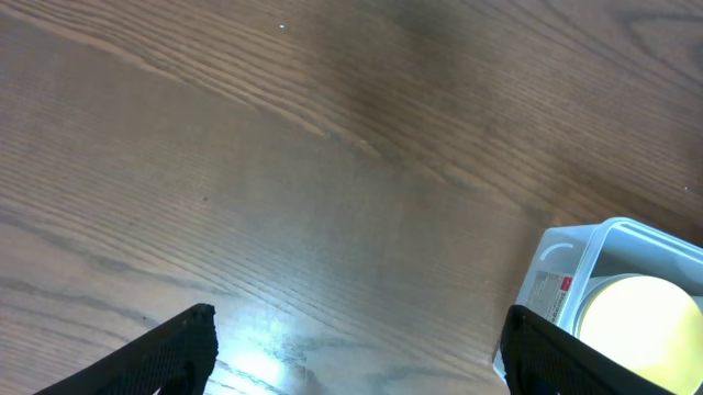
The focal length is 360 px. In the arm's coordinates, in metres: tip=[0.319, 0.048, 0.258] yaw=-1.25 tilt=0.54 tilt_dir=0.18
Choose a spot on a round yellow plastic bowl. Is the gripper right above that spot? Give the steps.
Round yellow plastic bowl: pixel (643, 317)
Spot straight below the gripper: (329, 252)
Gap right in the picture ≈ 0.278 m
Gap up in the picture ≈ -0.051 m
Picture right, in the arm's axes = (cos(yaw), sin(yaw)) = (cos(-1.25), sin(-1.25)) = (0.315, -0.949)
Picture up, in the arm's axes = (-sin(yaw), cos(yaw)) = (0.949, 0.315)
Move = gap right · picture right + gap up · picture up = 0.278 · (0.315, -0.949) + (-0.051) · (0.949, 0.315) = (0.039, -0.280) m
Target = tip + move = (0.319, 0.048) + (0.039, -0.280) = (0.358, -0.232) m
Distance to move = √(0.039² + (-0.280)²) = 0.283 m
Lined up (within 0.02 m)? 0.283 ≥ 0.02, so no
